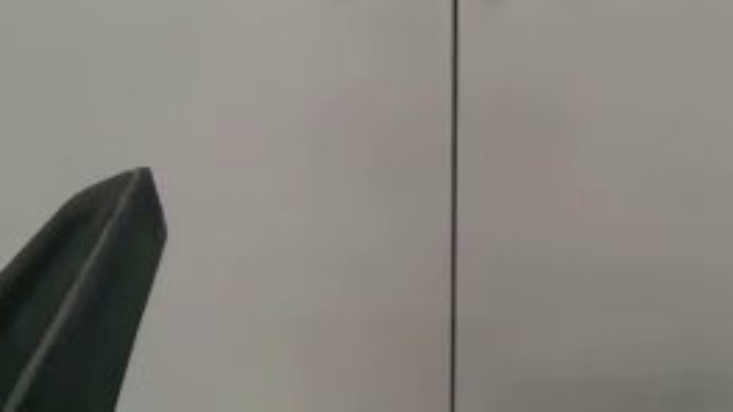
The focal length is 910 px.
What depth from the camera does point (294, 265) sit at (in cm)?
62.3

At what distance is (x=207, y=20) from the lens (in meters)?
0.51

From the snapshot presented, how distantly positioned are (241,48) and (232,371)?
28.2 centimetres

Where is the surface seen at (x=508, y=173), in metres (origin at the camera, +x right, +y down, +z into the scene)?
(0.087, -0.019, 0.550)

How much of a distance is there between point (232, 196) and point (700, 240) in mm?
301

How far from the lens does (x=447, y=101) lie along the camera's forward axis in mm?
524

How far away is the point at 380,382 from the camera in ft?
2.25

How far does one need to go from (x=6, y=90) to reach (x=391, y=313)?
0.29m

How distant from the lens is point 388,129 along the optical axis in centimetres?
54.2

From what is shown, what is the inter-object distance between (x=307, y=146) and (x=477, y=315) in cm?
17.6

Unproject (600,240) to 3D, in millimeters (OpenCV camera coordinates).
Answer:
(150, 23, 573)

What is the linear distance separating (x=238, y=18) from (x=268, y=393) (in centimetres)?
32.2

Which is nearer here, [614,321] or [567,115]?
[567,115]

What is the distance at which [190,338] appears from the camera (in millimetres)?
681

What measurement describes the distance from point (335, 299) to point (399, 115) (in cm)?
16.2

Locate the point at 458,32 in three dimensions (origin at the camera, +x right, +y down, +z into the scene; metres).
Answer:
(0.051, -0.095, 0.497)

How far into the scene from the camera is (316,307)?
2.118 ft

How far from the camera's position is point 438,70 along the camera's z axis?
513 mm

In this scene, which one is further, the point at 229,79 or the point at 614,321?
the point at 614,321

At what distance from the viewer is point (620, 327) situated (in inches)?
24.36
